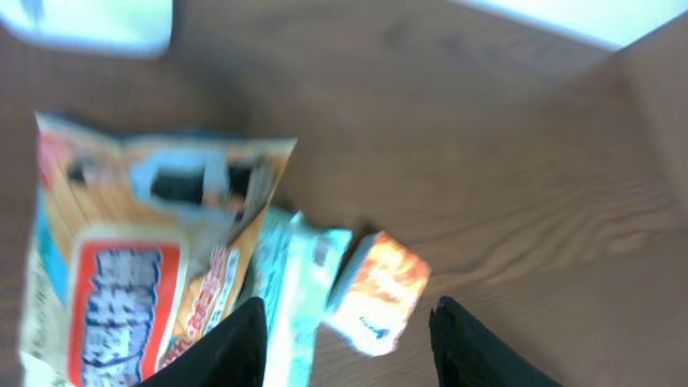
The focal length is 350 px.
**How far ahead of the fingertips is the pale green packet, measured along the gripper's pointing direction? Use cm. Tell me briefly.**
Around 11.9 centimeters forward.

**To get my fingers lined up with the pale green packet, which way and how far do I move sideways? Use cm. Tell me briefly.**
For the pale green packet: 3.0 centimeters left.

